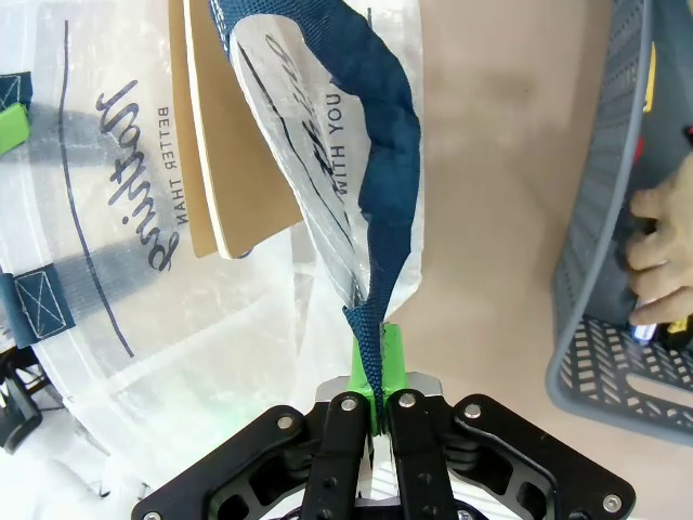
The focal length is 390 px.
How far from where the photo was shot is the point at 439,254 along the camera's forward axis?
0.32 meters

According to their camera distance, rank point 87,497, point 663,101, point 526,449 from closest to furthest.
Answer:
point 526,449 → point 663,101 → point 87,497

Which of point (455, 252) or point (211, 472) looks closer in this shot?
point (211, 472)

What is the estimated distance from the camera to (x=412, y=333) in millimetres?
342

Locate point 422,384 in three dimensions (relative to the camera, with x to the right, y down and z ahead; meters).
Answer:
(0.025, 0.038, 0.121)

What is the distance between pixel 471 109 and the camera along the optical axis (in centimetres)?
28.4

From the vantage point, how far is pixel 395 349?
0.13 metres

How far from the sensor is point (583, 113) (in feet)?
0.83

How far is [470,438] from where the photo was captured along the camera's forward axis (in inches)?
3.67

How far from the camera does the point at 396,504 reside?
0.07 meters

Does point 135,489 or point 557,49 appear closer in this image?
point 557,49

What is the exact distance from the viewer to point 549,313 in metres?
0.30

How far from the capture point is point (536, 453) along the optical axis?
0.08 meters

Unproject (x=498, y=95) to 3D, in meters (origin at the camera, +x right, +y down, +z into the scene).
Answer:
(0.121, -0.137, 0.274)

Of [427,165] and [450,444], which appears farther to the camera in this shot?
[427,165]

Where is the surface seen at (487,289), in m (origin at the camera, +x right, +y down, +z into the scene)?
(0.118, 0.019, 0.312)

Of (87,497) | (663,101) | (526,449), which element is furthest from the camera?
(87,497)

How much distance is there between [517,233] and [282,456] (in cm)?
26.3

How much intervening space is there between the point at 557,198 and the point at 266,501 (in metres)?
0.29

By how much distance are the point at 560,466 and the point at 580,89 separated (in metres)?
0.29

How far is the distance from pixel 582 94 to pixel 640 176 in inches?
3.13

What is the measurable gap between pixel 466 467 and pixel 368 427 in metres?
0.03

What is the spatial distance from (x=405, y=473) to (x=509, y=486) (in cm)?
3.5
